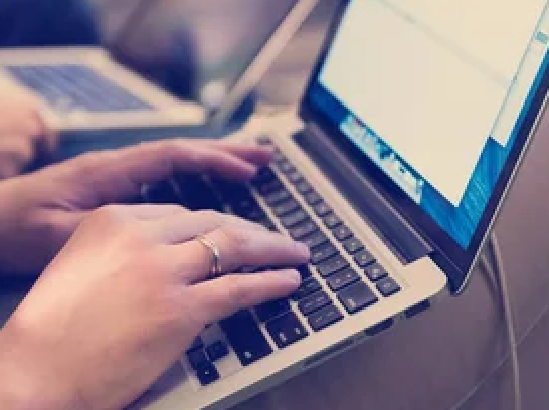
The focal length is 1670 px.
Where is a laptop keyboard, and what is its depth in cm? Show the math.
Pixel: (322, 278)
Opposite edges: (276, 153), (296, 340)
Apparent size = √((296 − 276)² + (340 − 153)²) = 188 px
True size ≈ 8.5 cm
Depth = focal length × true size / apparent size = 1670 × 8.5 / 188 = 75.5 cm
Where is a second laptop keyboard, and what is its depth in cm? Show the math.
Pixel: (77, 89)
Opposite edges: (5, 69), (149, 107)
Apparent size = √((149 − 5)² + (107 − 69)²) = 149 px
True size ≈ 10.3 cm
Depth = focal length × true size / apparent size = 1670 × 10.3 / 149 = 115.4 cm
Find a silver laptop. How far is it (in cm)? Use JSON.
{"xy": [401, 115], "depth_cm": 83.0}
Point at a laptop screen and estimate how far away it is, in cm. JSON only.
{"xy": [457, 23], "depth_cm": 80.4}
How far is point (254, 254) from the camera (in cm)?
74.2
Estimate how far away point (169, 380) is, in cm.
71.2
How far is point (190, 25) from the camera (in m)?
1.215
